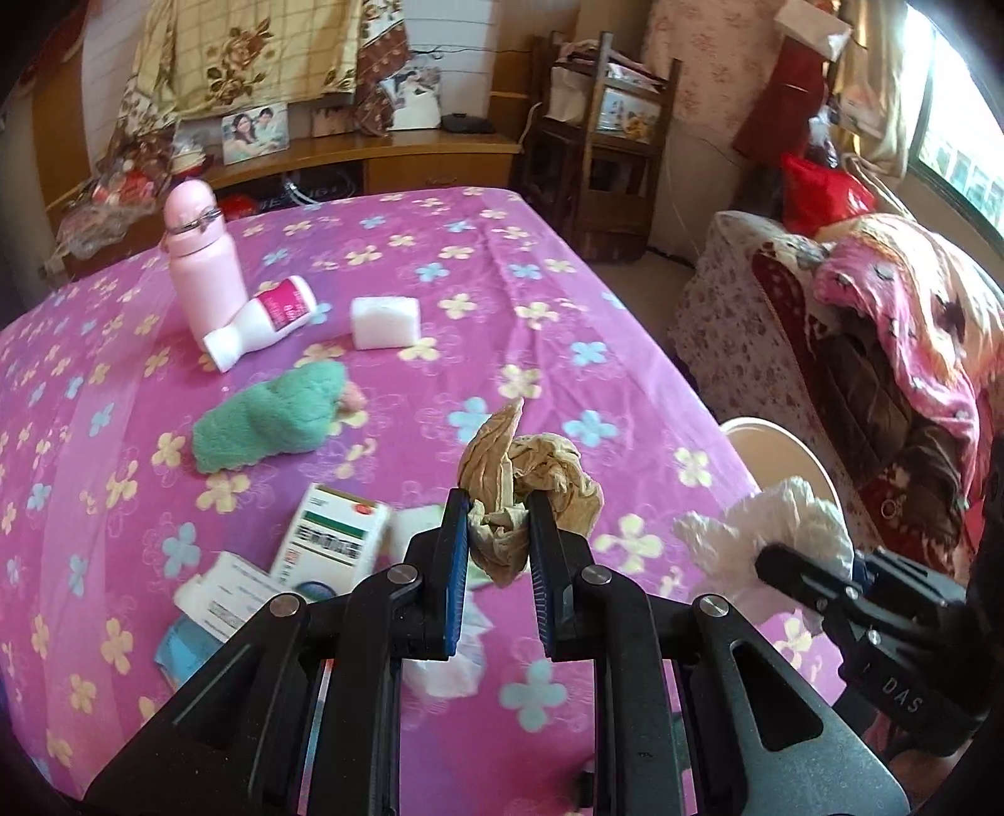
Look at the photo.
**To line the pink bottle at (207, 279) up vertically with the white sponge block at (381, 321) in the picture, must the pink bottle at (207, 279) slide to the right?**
yes

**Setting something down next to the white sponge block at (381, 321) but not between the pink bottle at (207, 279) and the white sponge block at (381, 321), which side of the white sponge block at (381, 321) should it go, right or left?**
right

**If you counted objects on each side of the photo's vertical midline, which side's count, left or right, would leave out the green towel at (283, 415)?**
right

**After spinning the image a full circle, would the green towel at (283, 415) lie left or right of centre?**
left

